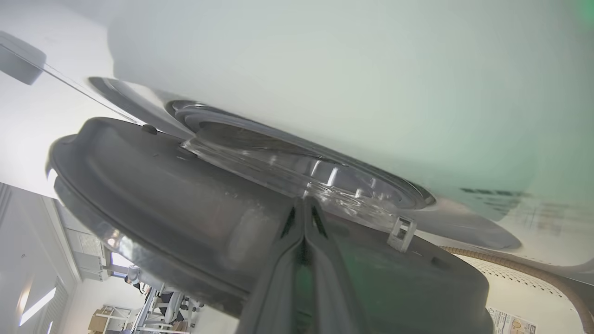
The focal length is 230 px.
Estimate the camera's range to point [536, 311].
From where the picture was taken, point [536, 311] is about 38.4 cm away.
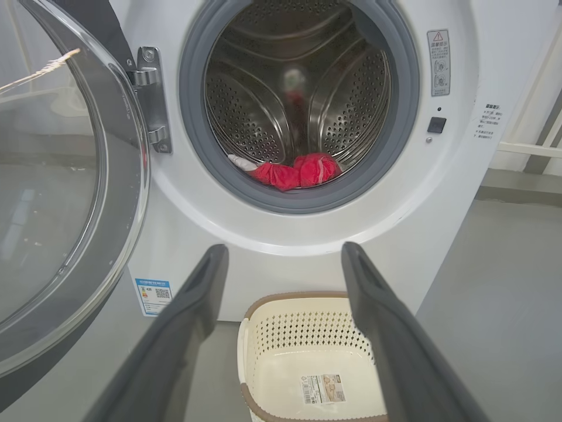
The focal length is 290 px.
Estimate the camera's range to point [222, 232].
From where the picture was taken, point [222, 232] is about 50.6 cm away.
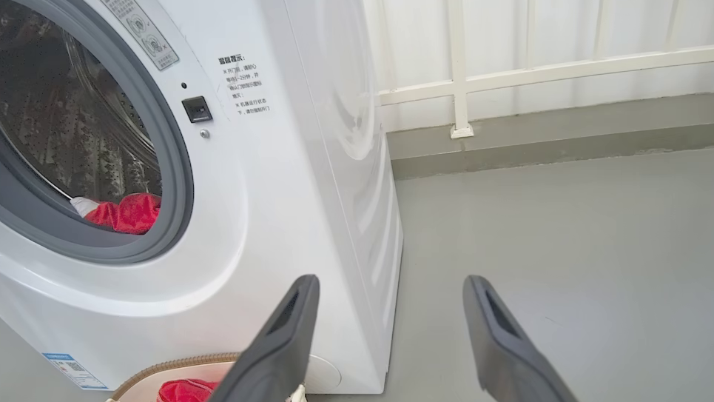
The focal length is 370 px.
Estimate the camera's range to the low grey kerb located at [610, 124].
From where the picture was taken, the low grey kerb located at [610, 124] is about 110.2 cm away.
